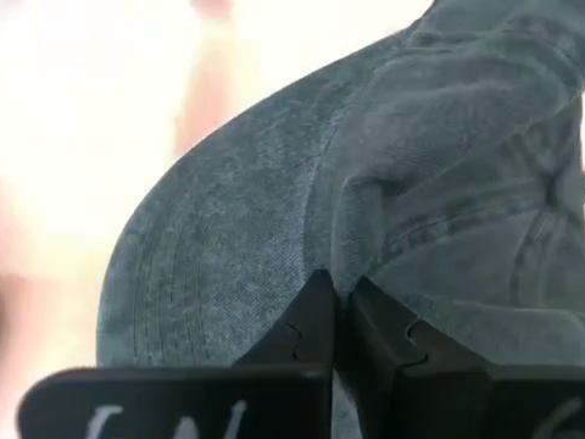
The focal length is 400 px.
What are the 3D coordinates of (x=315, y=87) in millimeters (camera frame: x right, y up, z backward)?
(8, 49, -146)

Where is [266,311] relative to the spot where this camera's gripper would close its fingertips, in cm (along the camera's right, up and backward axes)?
(-2.1, -0.9, -1.5)

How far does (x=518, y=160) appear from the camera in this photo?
16.1 centimetres

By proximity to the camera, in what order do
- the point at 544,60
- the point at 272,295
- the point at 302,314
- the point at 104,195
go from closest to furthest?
1. the point at 302,314
2. the point at 272,295
3. the point at 544,60
4. the point at 104,195

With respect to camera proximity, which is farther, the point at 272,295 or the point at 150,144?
the point at 150,144

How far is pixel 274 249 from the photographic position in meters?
0.130

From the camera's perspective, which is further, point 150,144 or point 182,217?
point 150,144

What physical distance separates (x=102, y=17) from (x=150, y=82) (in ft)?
0.160

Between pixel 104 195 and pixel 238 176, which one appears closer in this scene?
pixel 238 176

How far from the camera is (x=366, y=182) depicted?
12.0 cm

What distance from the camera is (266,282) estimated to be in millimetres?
127

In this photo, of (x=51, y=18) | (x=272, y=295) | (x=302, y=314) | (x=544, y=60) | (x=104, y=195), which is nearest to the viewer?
(x=302, y=314)

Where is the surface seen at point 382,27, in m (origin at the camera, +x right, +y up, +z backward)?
(0.044, 0.095, -0.194)

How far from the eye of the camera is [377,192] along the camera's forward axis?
0.402ft

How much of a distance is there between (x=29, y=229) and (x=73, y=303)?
4.4 cm

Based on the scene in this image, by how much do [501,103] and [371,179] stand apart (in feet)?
0.195

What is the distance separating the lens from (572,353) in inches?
4.86

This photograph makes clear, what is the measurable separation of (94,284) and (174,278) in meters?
0.079

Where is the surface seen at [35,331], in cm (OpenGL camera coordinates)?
(-12.2, -5.3, -18.8)

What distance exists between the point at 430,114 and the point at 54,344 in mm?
192

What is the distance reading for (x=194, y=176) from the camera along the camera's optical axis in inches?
5.58

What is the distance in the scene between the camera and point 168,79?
0.665 feet

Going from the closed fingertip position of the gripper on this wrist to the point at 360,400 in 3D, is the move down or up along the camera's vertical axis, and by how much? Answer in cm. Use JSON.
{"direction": "down", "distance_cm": 1.9}

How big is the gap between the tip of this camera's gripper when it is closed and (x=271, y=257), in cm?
2.9

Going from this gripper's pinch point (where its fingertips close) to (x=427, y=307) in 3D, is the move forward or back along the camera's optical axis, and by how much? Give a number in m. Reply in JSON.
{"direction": "forward", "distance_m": 0.027}

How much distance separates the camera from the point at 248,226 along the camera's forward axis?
5.27 inches
